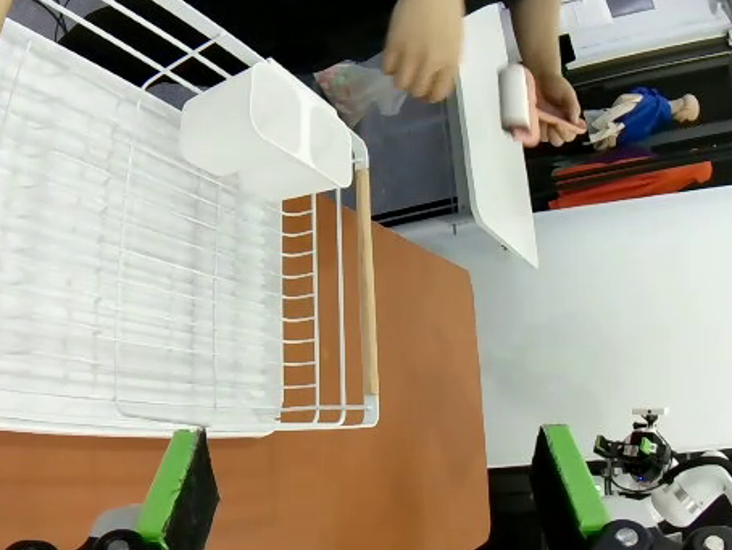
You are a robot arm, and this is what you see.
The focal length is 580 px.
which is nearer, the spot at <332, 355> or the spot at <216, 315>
The spot at <216, 315>.
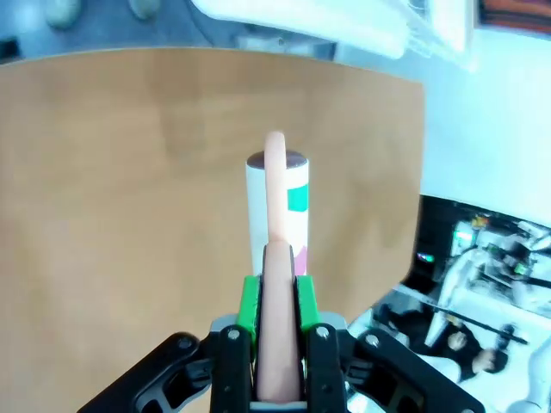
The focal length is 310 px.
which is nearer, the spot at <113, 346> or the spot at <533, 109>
The spot at <113, 346>.
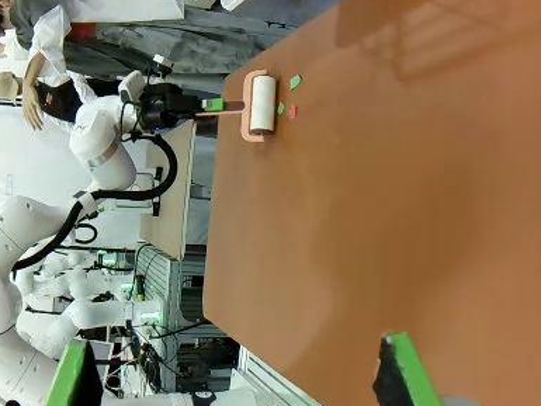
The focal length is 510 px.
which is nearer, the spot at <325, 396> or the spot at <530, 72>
The spot at <530, 72>.
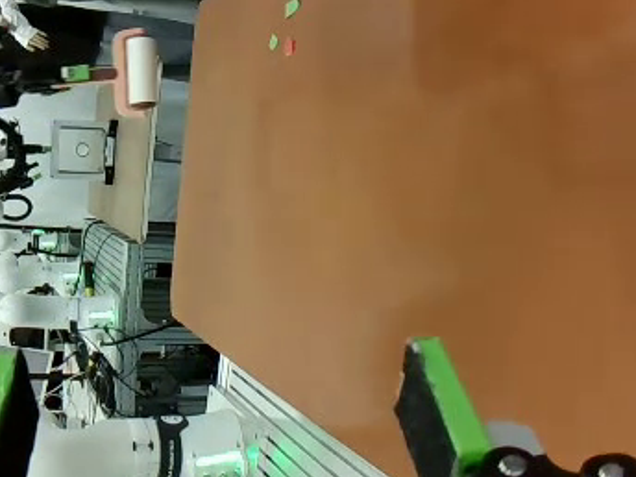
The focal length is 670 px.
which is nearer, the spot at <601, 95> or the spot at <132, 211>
The spot at <601, 95>.
